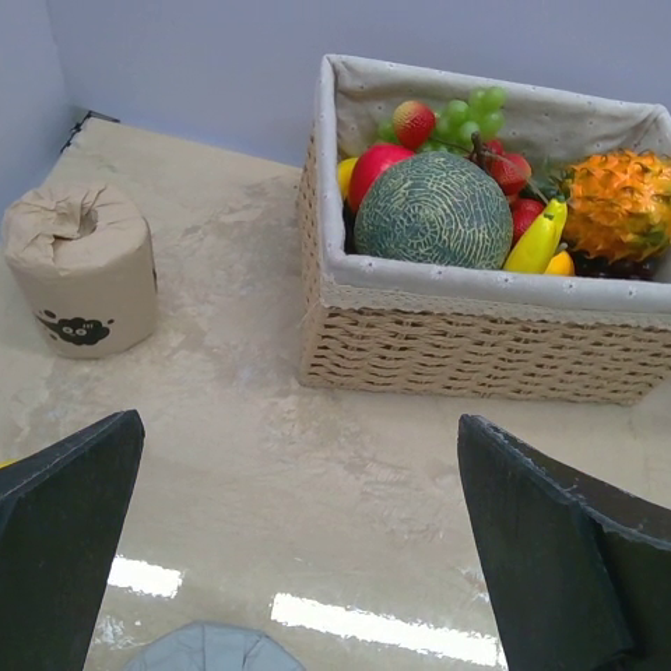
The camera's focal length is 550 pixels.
so where's the tan roll relative to the camera? x, y, z please, in metres, axes x right, y down, z forward. [-0.180, -0.051, 0.396]
